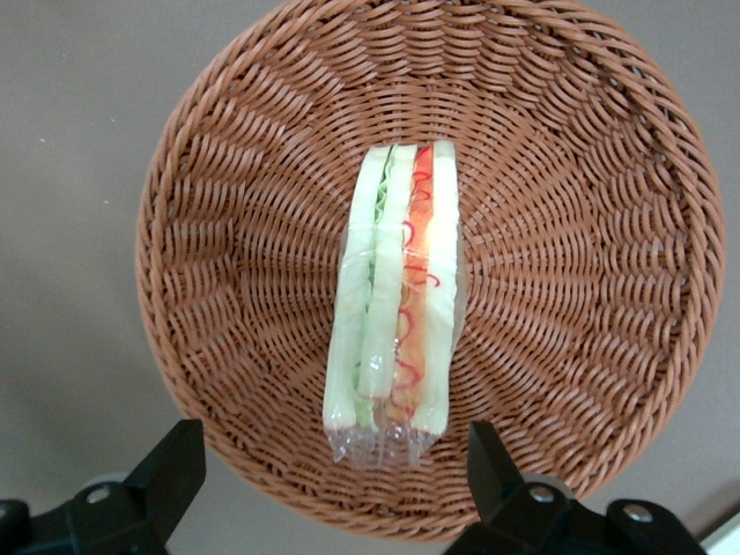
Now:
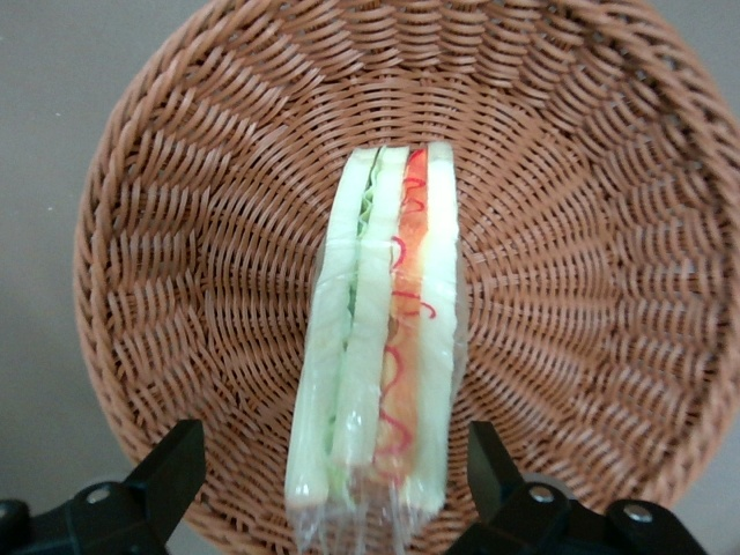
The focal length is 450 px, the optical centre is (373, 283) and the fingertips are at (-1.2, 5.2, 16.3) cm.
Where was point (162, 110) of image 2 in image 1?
[209, 117]
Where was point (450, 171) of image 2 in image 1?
[452, 166]
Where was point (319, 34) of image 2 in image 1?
[340, 50]
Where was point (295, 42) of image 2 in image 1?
[319, 57]
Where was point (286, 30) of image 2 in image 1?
[312, 48]
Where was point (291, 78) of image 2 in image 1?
[316, 86]
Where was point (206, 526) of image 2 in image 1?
[246, 469]
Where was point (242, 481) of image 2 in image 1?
[275, 434]
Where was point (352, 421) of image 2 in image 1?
[375, 362]
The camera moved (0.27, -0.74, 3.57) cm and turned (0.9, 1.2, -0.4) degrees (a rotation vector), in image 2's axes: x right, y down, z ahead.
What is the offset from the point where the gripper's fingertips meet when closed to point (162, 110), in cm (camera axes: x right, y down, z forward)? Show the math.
In image 1: (209, 117)
Lens distortion: small
With the camera's turn undone = (209, 117) rotated by (-0.9, -1.2, 0.4) degrees = (200, 123)
Parallax in x = 200 - 162 = 38 px
Pixels from centre = 200 - 373 = -173 px
Depth = (focal length * move right - pixels from centre * move ahead) / parallax = (450 * 0.27 - (-173) * 3.57) / 38 = (121.5 - (-617.61)) / 38 = 739.11 / 38 = 19.5 cm
Right of the camera = (x - centre x) * depth / focal length = (162 - 373) * 19.5 / 450 = -9.1 cm
Down from the camera = (y - centre y) * depth / focal length = (110 - 283) * 19.5 / 450 = -7.5 cm
Offset = (right, down, depth) - fingertips = (-9.1, -7.5, 19.5) - (-1.2, 5.2, 16.3) = (-7.9, -12.7, 3.2) cm
Would the fingertips close on that exact spot? no
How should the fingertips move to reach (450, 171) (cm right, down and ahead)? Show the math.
In image 1: (452, 166)
Lens distortion: small
With the camera's turn undone = (452, 166) rotated by (-0.9, -1.2, 0.4) degrees = (443, 174)
Parallax in x = 443 - 450 = -7 px, too small to triangulate
Estimated depth ≈ 18.7 cm
Right of the camera = (x - centre x) * depth / focal length = (450 - 373) * 18.7 / 450 = 3.2 cm
Down from the camera = (y - centre y) * depth / focal length = (171 - 283) * 18.7 / 450 = -4.7 cm
Offset = (right, down, depth) - fingertips = (3.2, -4.7, 18.7) - (-1.2, 5.2, 16.3) = (4.4, -9.9, 2.4) cm
Would the fingertips close on that exact spot? no
